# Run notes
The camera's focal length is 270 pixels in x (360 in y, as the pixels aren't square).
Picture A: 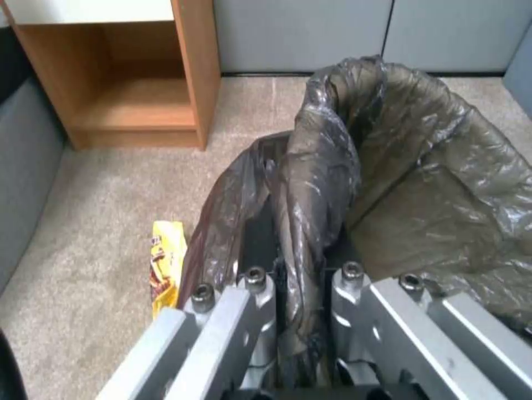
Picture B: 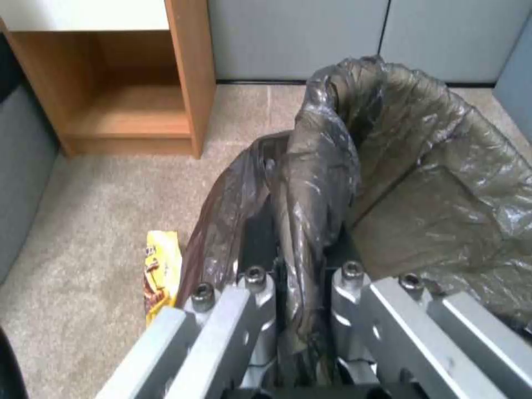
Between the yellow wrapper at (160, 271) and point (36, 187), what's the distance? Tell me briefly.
About 0.41 m.
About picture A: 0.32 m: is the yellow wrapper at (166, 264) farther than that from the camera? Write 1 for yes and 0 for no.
1
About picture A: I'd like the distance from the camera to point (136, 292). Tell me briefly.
It's about 0.58 m away.
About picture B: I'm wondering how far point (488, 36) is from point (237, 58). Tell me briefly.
That's roughly 0.80 m.
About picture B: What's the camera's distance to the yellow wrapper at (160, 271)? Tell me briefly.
About 0.57 m from the camera.
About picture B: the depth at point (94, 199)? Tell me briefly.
Approximately 0.72 m.
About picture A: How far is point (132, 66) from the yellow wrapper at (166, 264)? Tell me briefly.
My estimate is 0.63 m.
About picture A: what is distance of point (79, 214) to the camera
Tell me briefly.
The depth is 0.69 m.
